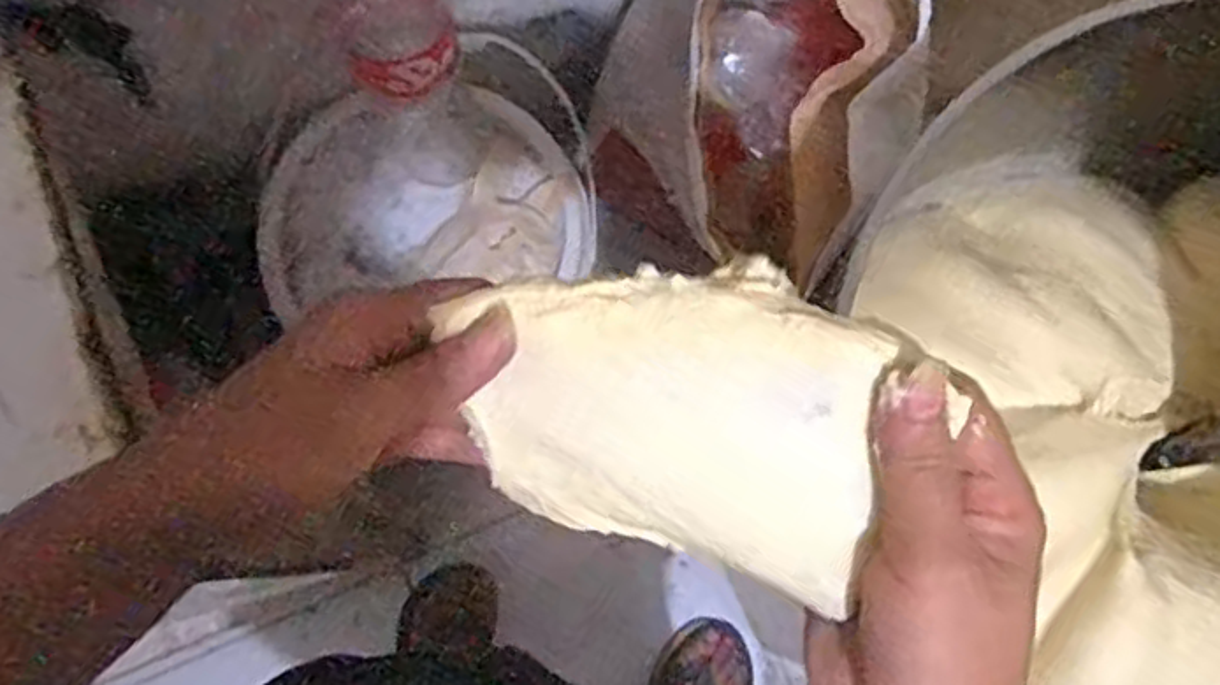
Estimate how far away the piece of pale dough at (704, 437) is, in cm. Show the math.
Opposite edges: (430, 312), (870, 468)
Real size ≈ 14.8 cm
Size in pixels = √((870 − 430)² + (468 − 312)²) = 467 px
Focal length ≈ 1000 px
Distance = focal length × real size ÷ size in pixels = 1000 × 14.8 ÷ 467 = 31.7 cm
